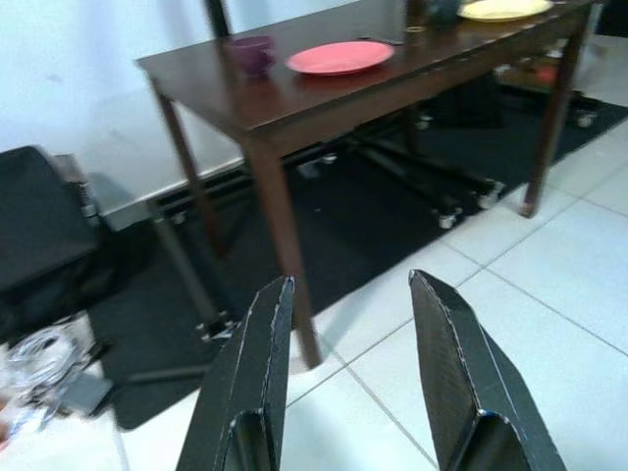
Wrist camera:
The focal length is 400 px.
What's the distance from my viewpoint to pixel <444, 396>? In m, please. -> Roughly 0.080 metres from the viewpoint.
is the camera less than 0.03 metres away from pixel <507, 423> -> no
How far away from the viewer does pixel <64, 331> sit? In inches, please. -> 46.2 inches from the camera.
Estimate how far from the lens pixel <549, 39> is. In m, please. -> Roughly 0.915 metres.
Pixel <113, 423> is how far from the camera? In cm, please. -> Estimated at 94.5 centimetres.
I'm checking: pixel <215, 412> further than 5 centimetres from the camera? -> yes
